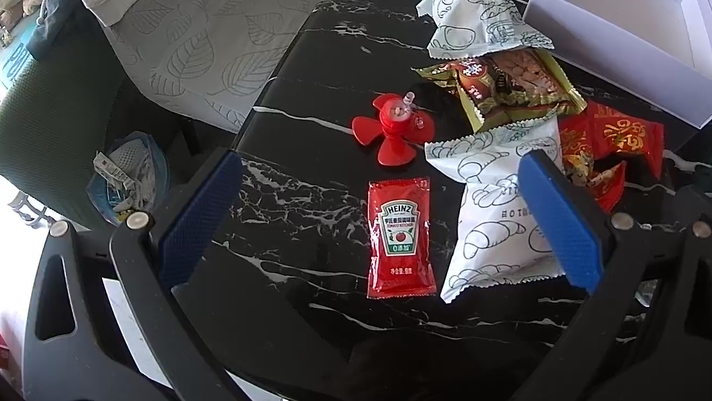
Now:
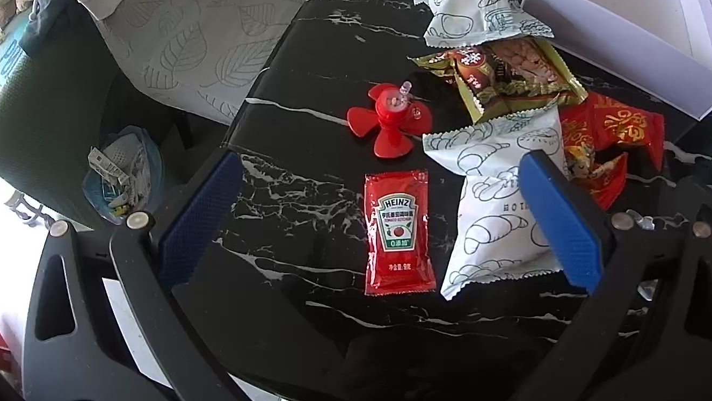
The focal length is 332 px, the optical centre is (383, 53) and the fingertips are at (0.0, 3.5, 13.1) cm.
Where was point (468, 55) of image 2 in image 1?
[470, 66]
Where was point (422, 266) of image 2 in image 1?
[423, 270]
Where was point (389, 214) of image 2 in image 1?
[391, 219]
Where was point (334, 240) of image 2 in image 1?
[338, 245]
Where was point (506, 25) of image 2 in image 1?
[507, 37]
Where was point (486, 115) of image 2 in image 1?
[486, 125]
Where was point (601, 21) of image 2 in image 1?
[601, 32]
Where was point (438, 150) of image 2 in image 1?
[440, 158]
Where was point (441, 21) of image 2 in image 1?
[444, 33]
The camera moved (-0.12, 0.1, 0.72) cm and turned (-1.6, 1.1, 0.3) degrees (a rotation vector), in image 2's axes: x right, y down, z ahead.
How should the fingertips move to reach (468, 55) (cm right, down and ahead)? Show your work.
Match in image 1: (470, 66)
Lens distortion: small
Without the rotation = (470, 66) rotated by (1.6, -1.1, -0.3) degrees = (463, 56)
Shift in x = 463 − 468 = -5 px, too small to triangulate
Depth by eye ≈ 20.6 cm
Right of the camera = (x − centre x) × depth ÷ focal length = (468 − 383) × 20.6 ÷ 332 = 5.3 cm
Down from the camera = (y − centre y) × depth ÷ focal length = (55 − 53) × 20.6 ÷ 332 = 0.1 cm
From the fingertips = (right, down, depth) − fingertips = (5.3, 0.1, 20.6) − (0.0, 3.5, 13.1) = (5.3, -3.4, 7.5) cm
Between the fingers? no
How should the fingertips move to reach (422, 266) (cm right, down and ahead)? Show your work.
Match in image 1: (423, 270)
Lens distortion: too large to triangulate
Depth by eye ≈ 15.5 cm
Right of the camera ≈ 2.1 cm
Down from the camera ≈ 11.7 cm
From the fingertips = (right, down, depth) − fingertips = (2.1, 11.7, 15.5) − (0.0, 3.5, 13.1) = (2.1, 8.2, 2.4) cm
Between the fingers? no
